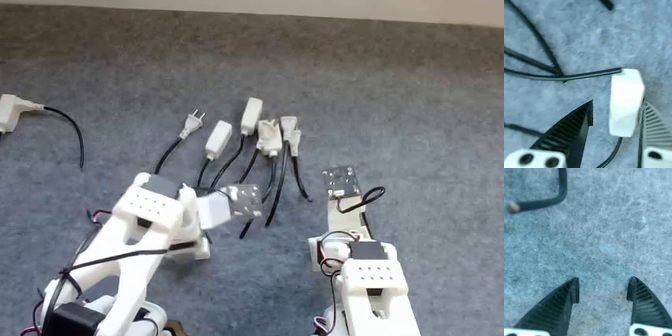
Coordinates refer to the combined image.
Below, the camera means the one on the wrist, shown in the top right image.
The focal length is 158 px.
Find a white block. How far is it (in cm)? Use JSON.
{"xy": [626, 101], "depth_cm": 11.0}
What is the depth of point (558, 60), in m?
0.12
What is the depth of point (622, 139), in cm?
15.6
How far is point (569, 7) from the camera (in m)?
0.11
